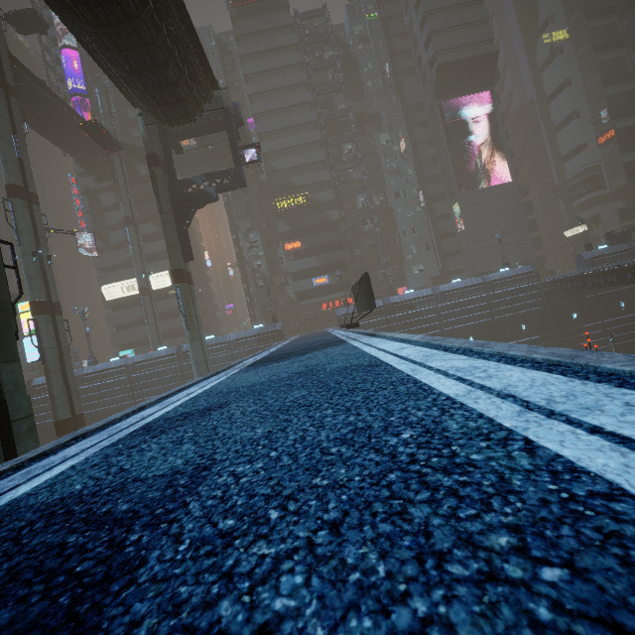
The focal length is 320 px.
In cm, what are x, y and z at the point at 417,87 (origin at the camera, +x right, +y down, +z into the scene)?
(1613, -3714, 5134)

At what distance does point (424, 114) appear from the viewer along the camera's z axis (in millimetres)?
51250

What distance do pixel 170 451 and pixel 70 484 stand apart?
22.4 inches

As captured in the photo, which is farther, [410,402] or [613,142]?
[613,142]

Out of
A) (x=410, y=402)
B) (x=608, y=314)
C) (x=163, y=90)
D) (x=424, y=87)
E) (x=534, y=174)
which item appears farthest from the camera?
(x=534, y=174)

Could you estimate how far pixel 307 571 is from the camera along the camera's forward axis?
83 centimetres

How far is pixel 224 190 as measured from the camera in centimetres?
2541

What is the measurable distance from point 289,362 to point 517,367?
475 cm

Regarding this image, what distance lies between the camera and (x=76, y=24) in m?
15.1

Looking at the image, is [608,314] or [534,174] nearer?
[608,314]

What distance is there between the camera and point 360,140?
163ft

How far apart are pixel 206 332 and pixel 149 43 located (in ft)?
146

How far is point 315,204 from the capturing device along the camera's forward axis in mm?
46594

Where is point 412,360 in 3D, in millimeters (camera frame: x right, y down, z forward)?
(1060, 483, 3551)

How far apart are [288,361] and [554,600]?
640 centimetres

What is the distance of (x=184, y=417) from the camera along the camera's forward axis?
10.9ft

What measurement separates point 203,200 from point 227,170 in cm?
312

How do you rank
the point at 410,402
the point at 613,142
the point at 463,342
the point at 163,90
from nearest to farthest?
the point at 410,402 < the point at 463,342 < the point at 163,90 < the point at 613,142

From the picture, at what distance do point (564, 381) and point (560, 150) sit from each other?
8141 centimetres

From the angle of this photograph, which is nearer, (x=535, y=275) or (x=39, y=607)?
(x=39, y=607)

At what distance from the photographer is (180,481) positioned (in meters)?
1.62

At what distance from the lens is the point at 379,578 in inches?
29.6

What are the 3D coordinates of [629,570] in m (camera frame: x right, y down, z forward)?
(0.63, 0.51, 0.64)
